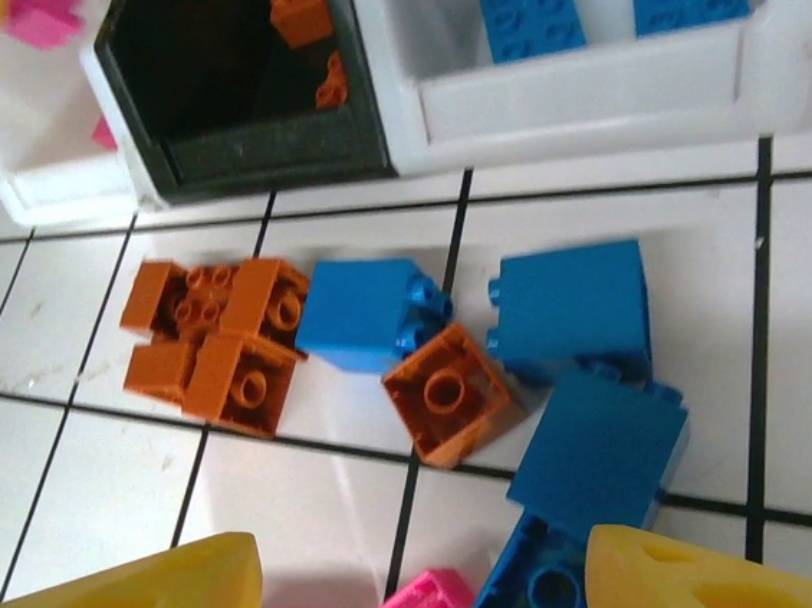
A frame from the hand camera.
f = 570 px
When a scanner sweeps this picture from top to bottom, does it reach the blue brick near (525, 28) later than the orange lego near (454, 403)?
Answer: no
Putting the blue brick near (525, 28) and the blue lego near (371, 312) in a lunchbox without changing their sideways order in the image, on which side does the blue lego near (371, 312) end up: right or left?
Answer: left
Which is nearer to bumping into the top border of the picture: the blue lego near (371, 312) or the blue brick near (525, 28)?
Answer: the blue brick
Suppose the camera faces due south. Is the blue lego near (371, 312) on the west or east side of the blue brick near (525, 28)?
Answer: east
